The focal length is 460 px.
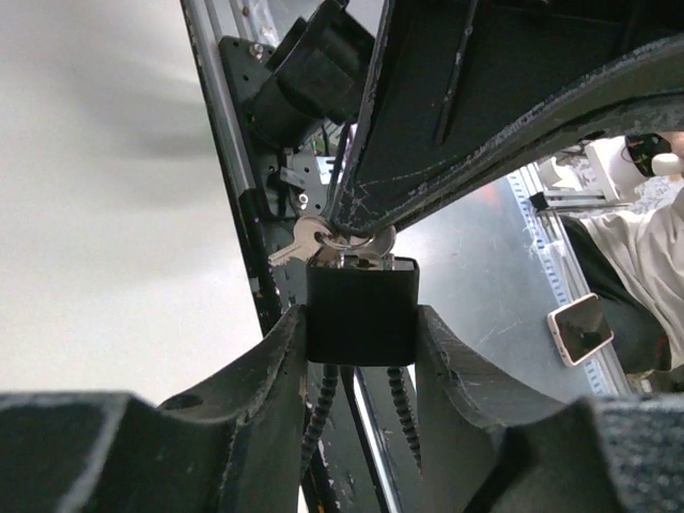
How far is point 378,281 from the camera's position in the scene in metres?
0.13

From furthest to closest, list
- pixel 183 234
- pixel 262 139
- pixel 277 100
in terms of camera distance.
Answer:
pixel 262 139
pixel 277 100
pixel 183 234

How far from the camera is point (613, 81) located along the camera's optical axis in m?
0.10

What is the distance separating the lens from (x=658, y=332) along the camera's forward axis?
89.5 centimetres

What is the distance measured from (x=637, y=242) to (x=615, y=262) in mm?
104

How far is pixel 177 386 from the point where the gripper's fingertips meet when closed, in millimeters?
235

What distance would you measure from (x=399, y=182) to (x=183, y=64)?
15.33 inches

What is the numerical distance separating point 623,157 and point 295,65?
0.80 meters

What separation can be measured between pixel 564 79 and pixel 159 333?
0.31 meters

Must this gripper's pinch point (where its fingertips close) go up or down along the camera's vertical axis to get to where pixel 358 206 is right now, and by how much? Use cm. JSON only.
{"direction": "up", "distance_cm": 3.2}

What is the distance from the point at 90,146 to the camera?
1.184 feet

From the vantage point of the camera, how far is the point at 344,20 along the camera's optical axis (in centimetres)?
34.1

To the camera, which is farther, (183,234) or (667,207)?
(667,207)

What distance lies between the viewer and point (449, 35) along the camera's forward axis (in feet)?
0.41

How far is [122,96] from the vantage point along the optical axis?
0.39m

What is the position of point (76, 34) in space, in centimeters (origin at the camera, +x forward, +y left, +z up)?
(38.9, 21.7, 18.2)

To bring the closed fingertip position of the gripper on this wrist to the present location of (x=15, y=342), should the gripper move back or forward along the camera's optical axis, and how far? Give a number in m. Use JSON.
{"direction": "forward", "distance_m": 0.142}

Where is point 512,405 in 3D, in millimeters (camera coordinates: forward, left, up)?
(69, -26, -23)

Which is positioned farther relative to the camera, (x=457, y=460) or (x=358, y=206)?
(x=358, y=206)

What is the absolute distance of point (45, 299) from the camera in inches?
12.13

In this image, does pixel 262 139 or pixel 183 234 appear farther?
pixel 262 139

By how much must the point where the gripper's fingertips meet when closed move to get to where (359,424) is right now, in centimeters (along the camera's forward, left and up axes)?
(25.6, -0.9, -13.1)

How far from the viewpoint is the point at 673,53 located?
0.312ft

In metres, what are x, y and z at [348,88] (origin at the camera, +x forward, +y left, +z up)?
(0.355, -0.006, 0.130)

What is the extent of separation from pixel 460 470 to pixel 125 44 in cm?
45.6

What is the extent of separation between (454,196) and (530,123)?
3.0 cm

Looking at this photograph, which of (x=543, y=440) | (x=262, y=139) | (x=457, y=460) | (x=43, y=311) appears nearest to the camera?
(x=543, y=440)
